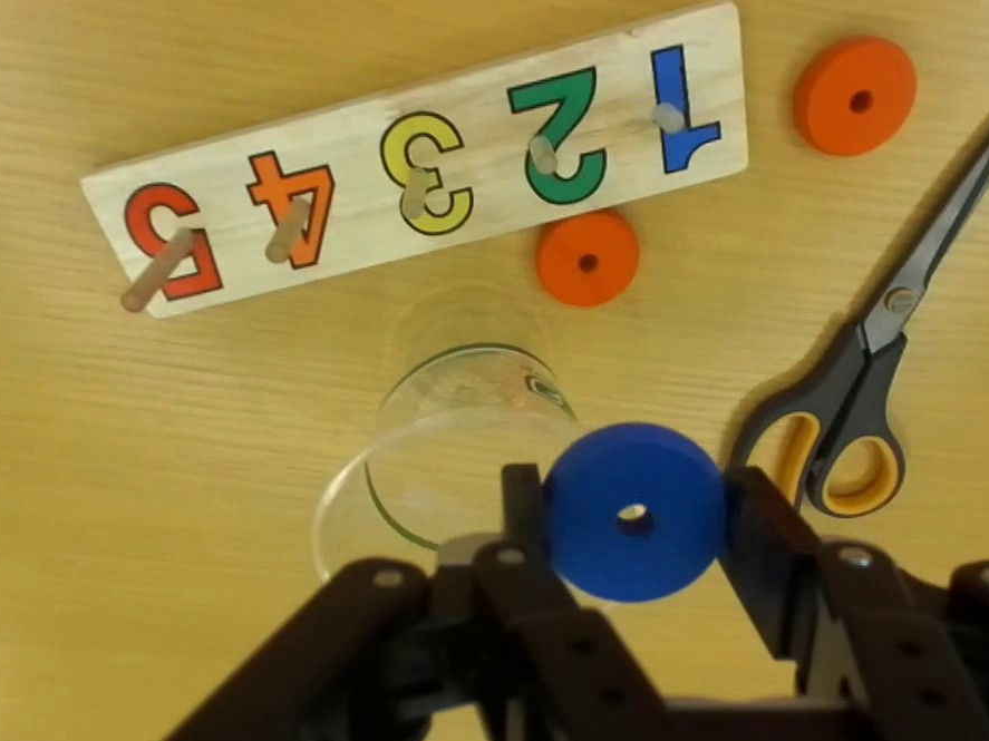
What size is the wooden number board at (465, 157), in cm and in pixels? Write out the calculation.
Actual span ≈ 21.4 cm
Edges: (116, 252), (743, 83)
Apparent span = √((743 − 116)² + (252 − 83)²) = 649 px
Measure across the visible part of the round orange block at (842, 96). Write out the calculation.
Actual span ≈ 3.7 cm
Edges: (795, 96), (914, 96)
Apparent span = 914 − 795 = 119 px
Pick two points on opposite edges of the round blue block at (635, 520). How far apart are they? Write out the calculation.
Actual span ≈ 3.6 cm
Edges: (630, 423), (640, 601)
Apparent span = √((640 − 630)² + (601 − 423)²) = 178 px
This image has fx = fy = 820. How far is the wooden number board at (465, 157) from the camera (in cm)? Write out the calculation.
Depth = focal length × actual span ÷ apparent span = 820 × 21.4 ÷ 649 = 27.0 cm
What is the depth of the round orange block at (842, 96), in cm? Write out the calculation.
Depth = focal length × actual span ÷ apparent span = 820 × 3.7 ÷ 119 = 25.5 cm
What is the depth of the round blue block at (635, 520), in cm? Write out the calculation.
Depth = focal length × actual span ÷ apparent span = 820 × 3.6 ÷ 178 = 16.6 cm
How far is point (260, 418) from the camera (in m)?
0.34
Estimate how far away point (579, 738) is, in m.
0.08
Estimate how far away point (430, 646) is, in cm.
11.5
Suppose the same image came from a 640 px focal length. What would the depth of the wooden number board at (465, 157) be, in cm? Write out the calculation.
Depth = focal length × actual span ÷ apparent span = 640 × 21.4 ÷ 649 = 21.1 cm
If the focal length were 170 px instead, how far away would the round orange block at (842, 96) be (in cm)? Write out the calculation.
Depth = focal length × actual span ÷ apparent span = 170 × 3.7 ÷ 119 = 5.3 cm
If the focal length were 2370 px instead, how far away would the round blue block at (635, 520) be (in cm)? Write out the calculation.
Depth = focal length × actual span ÷ apparent span = 2370 × 3.6 ÷ 178 = 47.9 cm
